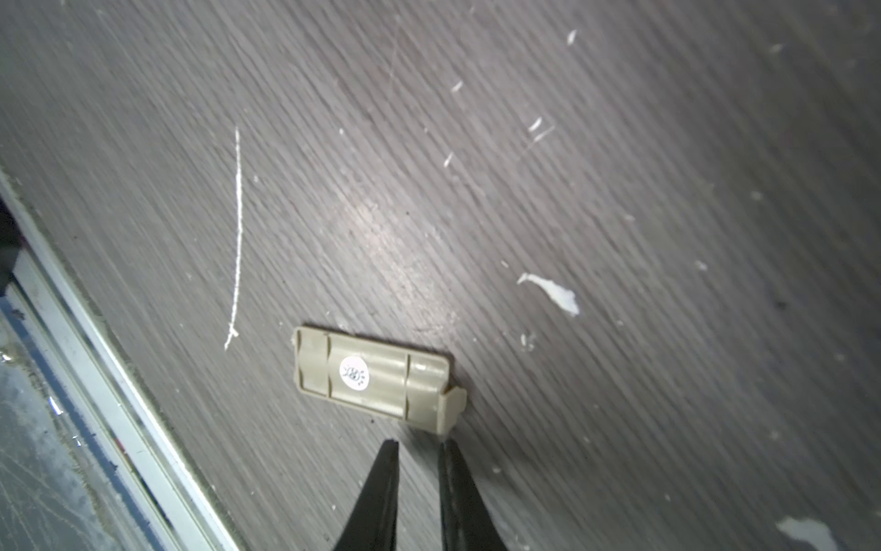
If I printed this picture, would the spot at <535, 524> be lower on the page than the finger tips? Yes.
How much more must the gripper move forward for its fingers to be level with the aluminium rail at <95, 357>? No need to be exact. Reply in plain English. 7cm in the pointing direction.
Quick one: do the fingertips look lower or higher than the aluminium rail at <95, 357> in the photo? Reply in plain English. In the photo, the fingertips appear lower than the aluminium rail at <95, 357>.
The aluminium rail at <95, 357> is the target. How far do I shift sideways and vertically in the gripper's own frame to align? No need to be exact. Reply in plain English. Go 17cm left and 2cm down.
